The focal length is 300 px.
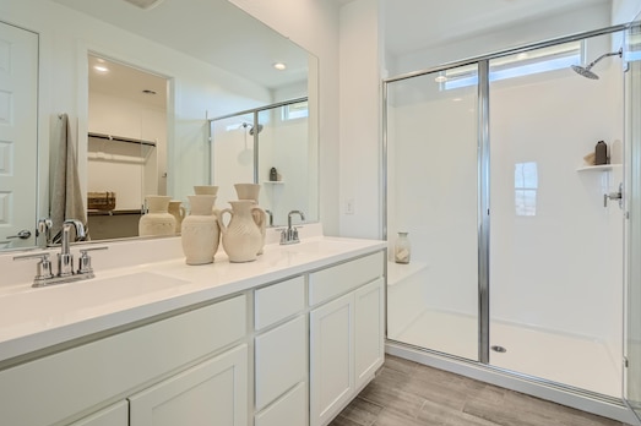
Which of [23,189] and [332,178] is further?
[332,178]

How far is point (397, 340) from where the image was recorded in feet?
7.78

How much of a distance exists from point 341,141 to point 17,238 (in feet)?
6.25

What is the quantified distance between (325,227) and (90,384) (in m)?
1.71

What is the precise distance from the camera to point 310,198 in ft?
7.37

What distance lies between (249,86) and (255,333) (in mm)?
1430

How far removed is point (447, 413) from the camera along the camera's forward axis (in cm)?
163

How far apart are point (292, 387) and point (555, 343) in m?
2.33

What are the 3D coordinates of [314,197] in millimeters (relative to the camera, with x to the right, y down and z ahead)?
(-30, -120, 2263)

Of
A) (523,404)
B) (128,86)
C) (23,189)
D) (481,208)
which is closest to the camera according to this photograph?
(23,189)

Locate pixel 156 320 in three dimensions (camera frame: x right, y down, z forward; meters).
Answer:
(-0.43, 0.28, 0.87)

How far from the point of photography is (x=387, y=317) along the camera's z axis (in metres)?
2.48

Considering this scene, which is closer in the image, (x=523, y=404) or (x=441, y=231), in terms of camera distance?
(x=523, y=404)

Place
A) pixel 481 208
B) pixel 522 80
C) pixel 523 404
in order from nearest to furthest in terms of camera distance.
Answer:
1. pixel 523 404
2. pixel 481 208
3. pixel 522 80

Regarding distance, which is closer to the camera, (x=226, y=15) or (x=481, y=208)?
(x=226, y=15)

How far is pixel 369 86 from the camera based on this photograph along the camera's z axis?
229 cm

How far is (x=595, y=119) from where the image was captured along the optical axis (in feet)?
7.37

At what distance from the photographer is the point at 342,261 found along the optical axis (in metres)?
1.55

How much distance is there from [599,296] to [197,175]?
3087 mm

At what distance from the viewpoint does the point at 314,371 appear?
1361 millimetres

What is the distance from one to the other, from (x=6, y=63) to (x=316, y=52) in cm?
168

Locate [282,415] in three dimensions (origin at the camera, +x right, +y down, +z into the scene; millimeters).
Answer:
(-136, 776, 1215)

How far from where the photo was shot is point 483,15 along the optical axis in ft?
7.89
